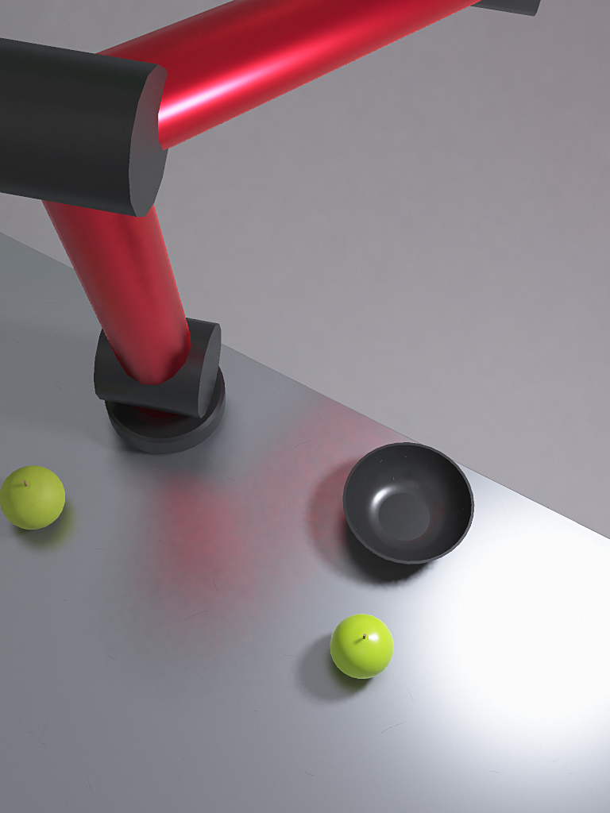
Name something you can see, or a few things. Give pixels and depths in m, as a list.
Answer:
- bowl [408, 502]: 1.168 m

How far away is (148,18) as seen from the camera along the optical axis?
253.4cm

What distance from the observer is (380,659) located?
1040 mm

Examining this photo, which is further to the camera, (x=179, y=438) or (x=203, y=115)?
(x=179, y=438)

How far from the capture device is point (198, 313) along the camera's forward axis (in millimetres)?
2146

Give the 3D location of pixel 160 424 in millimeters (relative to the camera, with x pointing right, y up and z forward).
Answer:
(-158, -20, 1171)

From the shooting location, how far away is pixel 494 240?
2252mm

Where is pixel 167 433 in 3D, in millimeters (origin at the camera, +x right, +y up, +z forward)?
(-150, -30, 1165)

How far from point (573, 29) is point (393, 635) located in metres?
1.921

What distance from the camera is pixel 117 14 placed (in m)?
2.538

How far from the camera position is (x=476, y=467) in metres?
2.001

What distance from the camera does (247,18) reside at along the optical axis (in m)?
0.786

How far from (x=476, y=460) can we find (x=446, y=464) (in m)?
0.872

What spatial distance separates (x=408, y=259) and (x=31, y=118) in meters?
1.596

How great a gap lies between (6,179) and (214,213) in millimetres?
1579

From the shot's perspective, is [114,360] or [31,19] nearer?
[114,360]

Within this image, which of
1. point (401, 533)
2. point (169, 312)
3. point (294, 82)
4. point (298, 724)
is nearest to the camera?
point (294, 82)

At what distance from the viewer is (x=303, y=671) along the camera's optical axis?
42.59 inches
